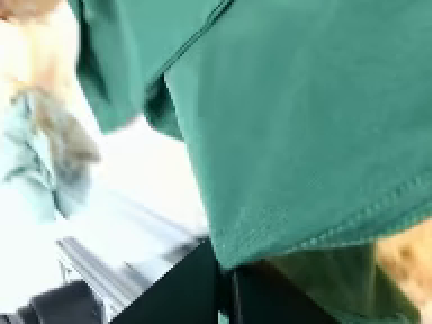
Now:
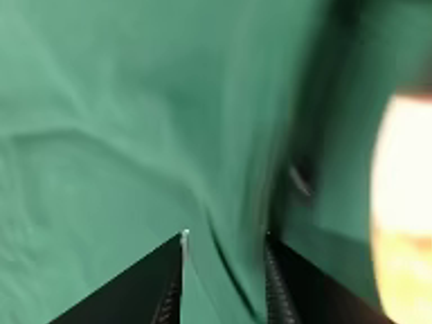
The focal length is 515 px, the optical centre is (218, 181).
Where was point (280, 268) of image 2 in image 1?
on the gripper
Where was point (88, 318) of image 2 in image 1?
on the gripper
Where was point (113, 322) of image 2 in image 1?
on the gripper
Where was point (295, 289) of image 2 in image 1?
on the gripper
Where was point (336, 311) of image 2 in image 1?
on the gripper
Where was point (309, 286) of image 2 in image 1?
on the gripper
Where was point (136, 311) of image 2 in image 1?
on the gripper
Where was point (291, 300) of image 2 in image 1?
on the gripper
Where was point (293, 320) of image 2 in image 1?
on the gripper
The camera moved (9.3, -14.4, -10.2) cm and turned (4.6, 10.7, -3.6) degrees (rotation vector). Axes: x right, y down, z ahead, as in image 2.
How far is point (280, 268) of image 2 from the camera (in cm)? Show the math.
Match in image 1: it moves with the camera, so can't triangulate
Depth by eye ≈ 13.8 cm
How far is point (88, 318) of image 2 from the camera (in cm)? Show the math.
Match in image 1: it moves with the camera, so can't triangulate
Depth by eye ≈ 10.8 cm
